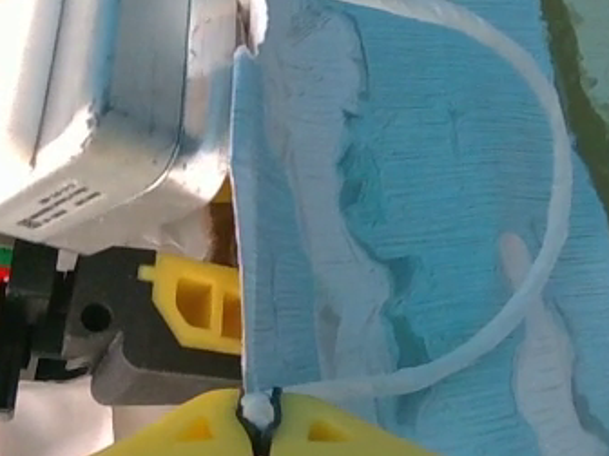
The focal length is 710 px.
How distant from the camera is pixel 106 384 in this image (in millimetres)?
154

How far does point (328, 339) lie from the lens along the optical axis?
0.115m

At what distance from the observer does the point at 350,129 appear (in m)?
0.128

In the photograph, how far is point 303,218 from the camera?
116 millimetres

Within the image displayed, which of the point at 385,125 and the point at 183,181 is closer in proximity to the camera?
the point at 183,181

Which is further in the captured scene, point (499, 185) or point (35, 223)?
point (499, 185)

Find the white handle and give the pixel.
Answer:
[559, 181]

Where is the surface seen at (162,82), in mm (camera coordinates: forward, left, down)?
(94, 19, -20)

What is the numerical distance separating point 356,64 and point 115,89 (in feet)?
0.187

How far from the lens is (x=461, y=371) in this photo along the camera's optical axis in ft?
0.449

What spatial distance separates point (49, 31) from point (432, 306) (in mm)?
83

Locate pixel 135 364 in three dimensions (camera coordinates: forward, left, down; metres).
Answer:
(0.143, 0.034, 0.027)

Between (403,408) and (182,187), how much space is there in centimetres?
5.6

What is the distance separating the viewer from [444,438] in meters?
0.132

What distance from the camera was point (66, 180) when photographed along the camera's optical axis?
9.6 centimetres

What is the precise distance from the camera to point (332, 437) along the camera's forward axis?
8.1cm

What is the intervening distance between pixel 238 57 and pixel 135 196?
2.6 centimetres

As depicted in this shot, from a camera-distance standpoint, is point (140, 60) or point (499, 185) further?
point (499, 185)
